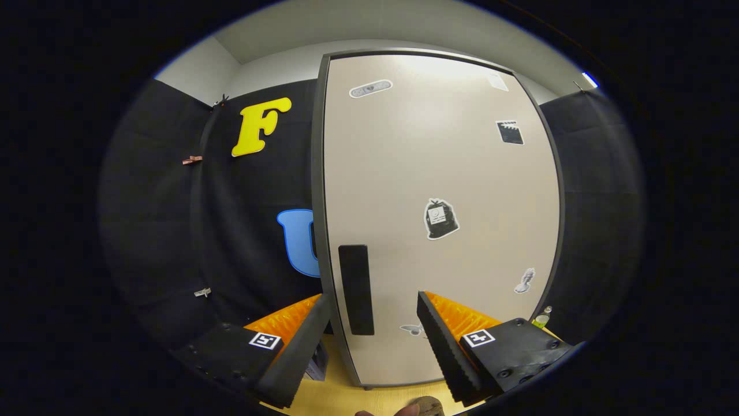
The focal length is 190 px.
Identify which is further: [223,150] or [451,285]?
[223,150]

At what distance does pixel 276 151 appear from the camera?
2.185 ft

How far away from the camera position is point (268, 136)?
0.657 m

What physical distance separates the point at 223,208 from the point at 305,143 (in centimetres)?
47.3

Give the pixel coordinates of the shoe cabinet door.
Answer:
(439, 219)

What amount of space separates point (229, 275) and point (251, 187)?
453 mm

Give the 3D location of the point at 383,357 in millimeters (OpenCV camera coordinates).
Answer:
(19, 296, 249)

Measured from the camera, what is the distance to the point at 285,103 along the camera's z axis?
0.652 m

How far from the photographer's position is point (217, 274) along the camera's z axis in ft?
1.954

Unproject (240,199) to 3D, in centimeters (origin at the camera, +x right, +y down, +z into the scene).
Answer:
(-55.0, -7.9, 64.6)

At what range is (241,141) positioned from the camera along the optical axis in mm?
639

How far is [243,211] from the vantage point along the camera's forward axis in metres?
0.649

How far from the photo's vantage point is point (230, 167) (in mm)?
634

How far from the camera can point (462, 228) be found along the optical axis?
0.240 metres

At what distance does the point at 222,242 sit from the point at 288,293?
0.384 meters

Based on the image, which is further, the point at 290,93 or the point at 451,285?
the point at 290,93

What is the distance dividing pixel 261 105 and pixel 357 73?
71.3cm
